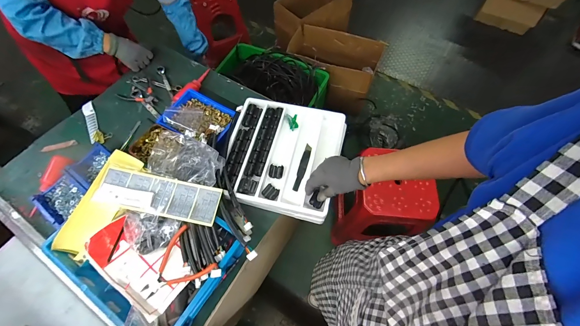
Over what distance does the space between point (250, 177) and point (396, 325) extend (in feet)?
1.441

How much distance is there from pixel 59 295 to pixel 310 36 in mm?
1657

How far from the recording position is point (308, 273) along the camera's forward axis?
4.128 ft

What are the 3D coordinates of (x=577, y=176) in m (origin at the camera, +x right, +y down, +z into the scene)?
(0.198, 0.009, 0.174)

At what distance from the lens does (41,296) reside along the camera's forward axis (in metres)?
0.611

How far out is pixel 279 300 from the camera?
1.251 metres

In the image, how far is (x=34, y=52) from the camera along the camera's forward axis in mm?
926

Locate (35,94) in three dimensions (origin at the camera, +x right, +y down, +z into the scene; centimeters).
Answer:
(-208.8, -56.1, 206.2)

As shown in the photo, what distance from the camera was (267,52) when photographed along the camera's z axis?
1.422 meters

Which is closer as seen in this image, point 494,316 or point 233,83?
point 494,316

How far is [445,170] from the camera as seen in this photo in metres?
0.448

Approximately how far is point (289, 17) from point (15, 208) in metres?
1.673

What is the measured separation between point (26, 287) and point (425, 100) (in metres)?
2.189

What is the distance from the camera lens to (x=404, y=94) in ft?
6.141

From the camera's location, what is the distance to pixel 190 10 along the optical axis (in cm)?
100.6

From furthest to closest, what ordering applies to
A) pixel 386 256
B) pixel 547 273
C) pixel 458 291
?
pixel 386 256, pixel 458 291, pixel 547 273

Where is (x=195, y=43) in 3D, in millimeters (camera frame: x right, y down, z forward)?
(-400, -504, 1064)

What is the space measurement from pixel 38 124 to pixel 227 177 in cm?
207.1

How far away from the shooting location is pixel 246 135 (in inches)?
27.41

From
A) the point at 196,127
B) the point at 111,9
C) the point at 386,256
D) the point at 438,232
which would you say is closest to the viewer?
the point at 438,232

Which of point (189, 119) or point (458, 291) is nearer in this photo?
point (458, 291)

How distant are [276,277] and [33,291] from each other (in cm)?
89.2

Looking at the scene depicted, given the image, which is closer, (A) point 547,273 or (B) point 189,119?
(A) point 547,273
